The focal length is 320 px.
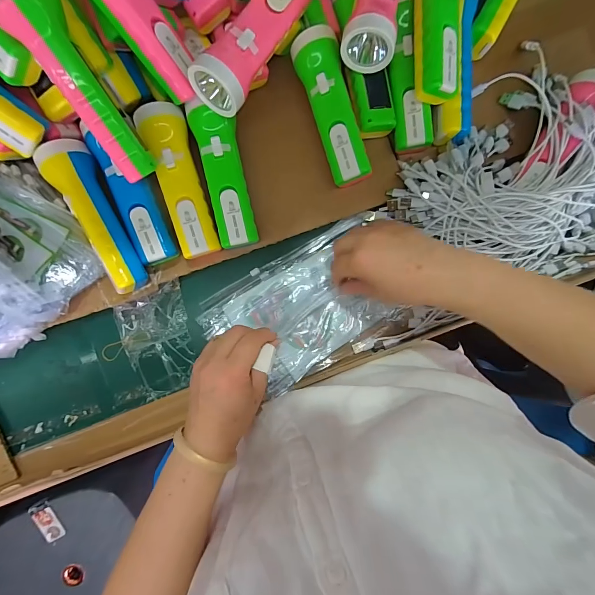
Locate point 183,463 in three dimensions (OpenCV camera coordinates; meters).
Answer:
(-0.107, 0.156, 0.305)

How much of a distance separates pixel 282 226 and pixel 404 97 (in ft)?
0.650

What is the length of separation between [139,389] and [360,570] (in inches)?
12.89

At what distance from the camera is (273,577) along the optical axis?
0.697 feet

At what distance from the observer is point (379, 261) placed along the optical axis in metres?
0.296

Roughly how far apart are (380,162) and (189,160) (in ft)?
0.729

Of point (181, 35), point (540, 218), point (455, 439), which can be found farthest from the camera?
point (540, 218)

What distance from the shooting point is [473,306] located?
0.289 metres

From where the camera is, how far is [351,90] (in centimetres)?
37.5

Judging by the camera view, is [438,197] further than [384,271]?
Yes

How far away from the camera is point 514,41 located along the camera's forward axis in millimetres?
402

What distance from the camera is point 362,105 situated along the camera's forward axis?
0.363 m

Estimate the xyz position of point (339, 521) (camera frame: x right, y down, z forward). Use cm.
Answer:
(2.8, 15.3, 22.1)

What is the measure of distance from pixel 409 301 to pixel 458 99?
0.235 meters

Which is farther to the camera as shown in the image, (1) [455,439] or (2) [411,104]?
(2) [411,104]

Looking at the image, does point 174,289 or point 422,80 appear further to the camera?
point 174,289

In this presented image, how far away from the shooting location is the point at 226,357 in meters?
0.300

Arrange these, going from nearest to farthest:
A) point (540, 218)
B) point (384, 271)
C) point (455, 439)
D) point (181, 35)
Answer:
point (455, 439), point (384, 271), point (181, 35), point (540, 218)

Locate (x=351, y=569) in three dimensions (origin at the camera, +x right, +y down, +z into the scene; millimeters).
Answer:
(33, 167, 199)

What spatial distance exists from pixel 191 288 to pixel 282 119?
0.762ft

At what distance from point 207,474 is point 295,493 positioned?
0.096 metres

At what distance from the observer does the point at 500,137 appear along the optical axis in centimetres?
39.7

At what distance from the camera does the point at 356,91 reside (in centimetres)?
36.6
